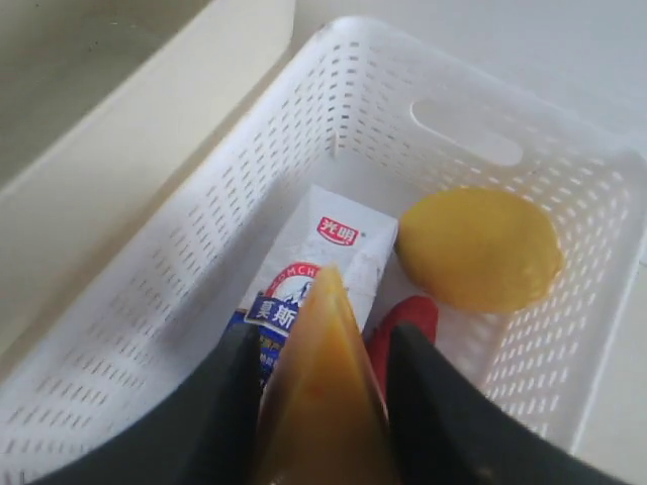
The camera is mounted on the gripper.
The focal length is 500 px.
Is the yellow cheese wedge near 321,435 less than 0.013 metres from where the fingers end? Nope.
